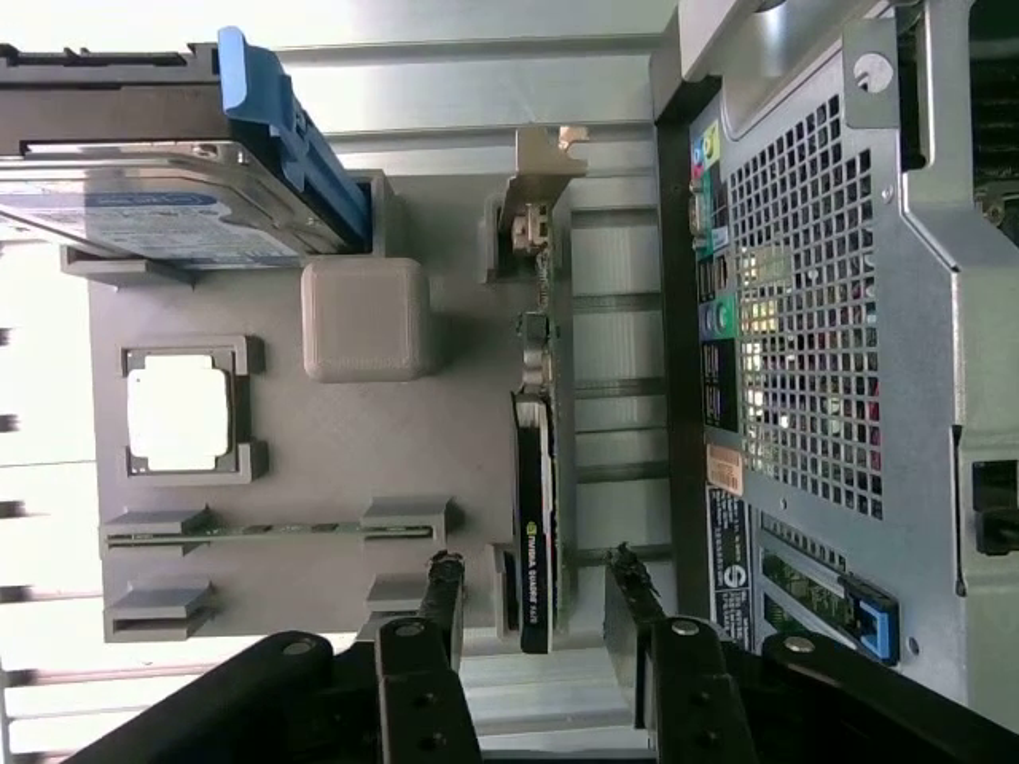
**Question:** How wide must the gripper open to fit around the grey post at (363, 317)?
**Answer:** ~3 cm

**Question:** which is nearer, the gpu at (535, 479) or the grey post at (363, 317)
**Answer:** the grey post

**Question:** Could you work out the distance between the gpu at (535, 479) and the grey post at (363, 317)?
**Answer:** ~9 cm

